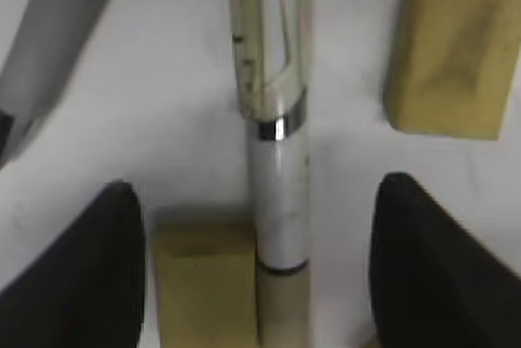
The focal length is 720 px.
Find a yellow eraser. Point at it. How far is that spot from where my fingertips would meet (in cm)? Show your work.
Where the fingertips would meet: pixel (261, 236), depth ≈ 12.1 cm
Yellow eraser: pixel (464, 15), depth ≈ 13.0 cm
Forward = object depth − fingertip depth = 13.0 − 12.1 = 0.9 cm
Right of the fingertips ≈ 3.6 cm
Down from the fingertips ≈ -3.8 cm
Distance = √(forward² + right² + down²) = √(0.9² + 3.6² + (-3.8)²) = 5.3 cm
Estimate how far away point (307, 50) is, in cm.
13.8
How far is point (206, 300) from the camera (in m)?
0.153
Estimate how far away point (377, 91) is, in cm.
14.7
